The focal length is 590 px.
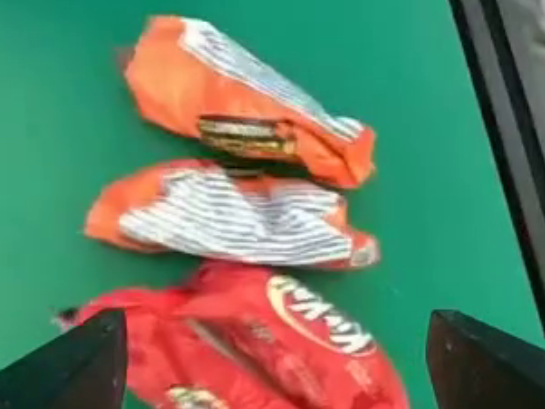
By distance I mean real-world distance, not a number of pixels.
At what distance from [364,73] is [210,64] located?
0.072 metres

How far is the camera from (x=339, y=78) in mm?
215

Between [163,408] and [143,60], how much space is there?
9.7 centimetres

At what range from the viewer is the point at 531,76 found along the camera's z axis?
0.747ft

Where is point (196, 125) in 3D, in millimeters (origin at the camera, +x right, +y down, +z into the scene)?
(-23, -23, 172)

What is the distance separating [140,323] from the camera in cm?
15.3

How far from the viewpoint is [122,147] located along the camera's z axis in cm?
19.3

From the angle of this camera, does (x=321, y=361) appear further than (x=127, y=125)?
No

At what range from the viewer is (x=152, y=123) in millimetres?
197

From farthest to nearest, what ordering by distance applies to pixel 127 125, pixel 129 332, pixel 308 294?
pixel 127 125, pixel 308 294, pixel 129 332

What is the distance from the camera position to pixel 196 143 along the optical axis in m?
0.198

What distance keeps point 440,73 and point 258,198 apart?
0.092m

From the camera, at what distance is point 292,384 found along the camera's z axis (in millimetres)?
163

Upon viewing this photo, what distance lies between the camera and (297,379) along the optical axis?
0.538ft

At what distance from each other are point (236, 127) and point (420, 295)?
87 mm

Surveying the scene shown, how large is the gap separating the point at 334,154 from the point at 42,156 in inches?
3.71

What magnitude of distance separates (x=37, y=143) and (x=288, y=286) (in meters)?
0.095

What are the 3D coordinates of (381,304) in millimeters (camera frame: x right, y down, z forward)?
(36, 34, 200)

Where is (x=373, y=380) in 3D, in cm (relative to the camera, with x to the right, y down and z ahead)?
(2.8, 5.0, 16.8)

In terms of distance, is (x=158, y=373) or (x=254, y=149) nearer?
(x=158, y=373)

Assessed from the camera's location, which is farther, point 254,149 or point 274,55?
point 274,55

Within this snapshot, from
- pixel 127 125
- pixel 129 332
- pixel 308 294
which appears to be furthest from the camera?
pixel 127 125

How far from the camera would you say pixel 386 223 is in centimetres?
20.7
